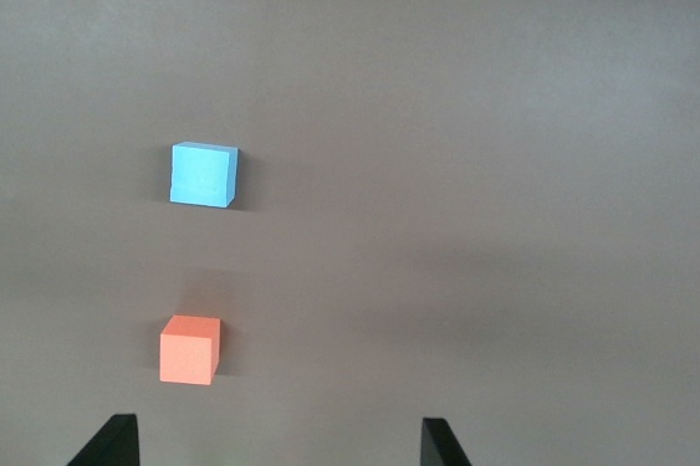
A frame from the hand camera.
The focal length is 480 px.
Is the small matte light sky-blue cube at 204,169 within a radius of 0.3 m around the gripper fingertips?
[A] No
[B] Yes
A
Is the orange block at 190,338 within a radius of 0.2 m around the gripper fingertips?
[A] Yes
[B] No
B
